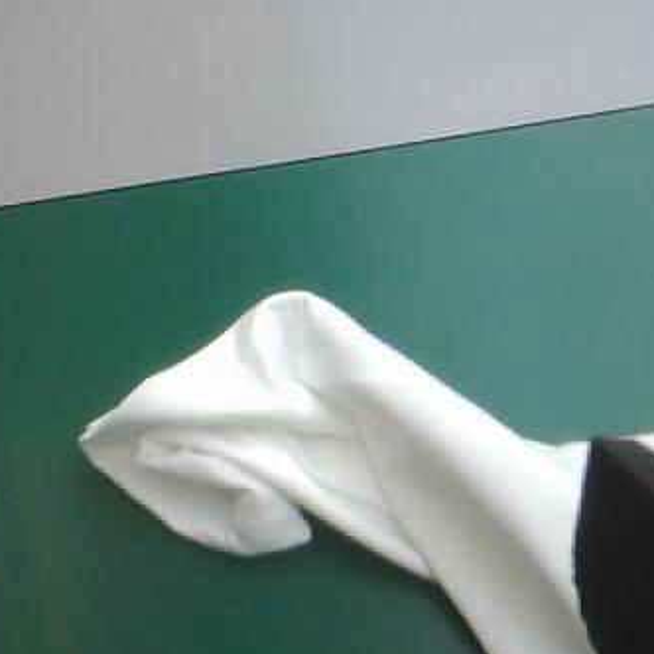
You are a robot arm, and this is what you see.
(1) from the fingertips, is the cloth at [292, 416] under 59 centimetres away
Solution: yes
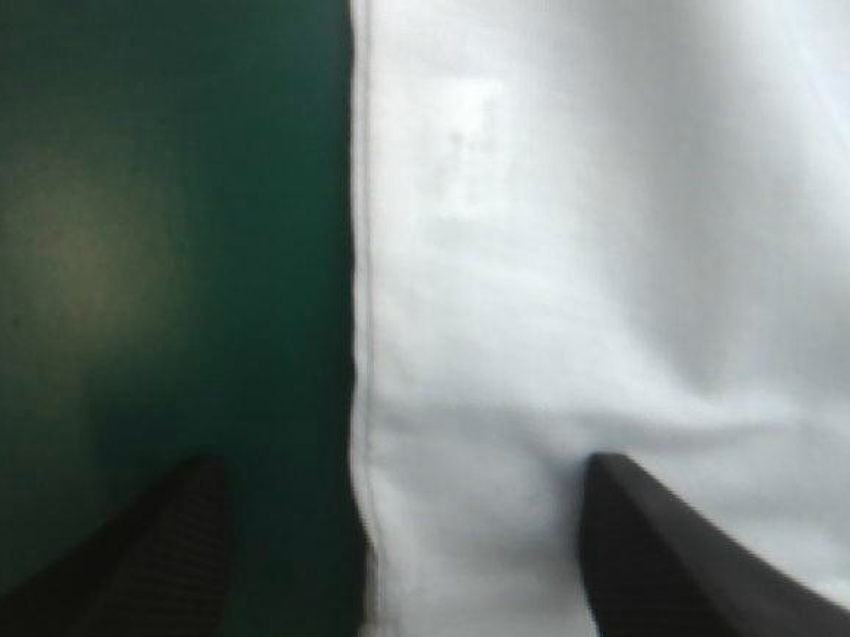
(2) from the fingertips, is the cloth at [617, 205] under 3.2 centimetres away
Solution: no
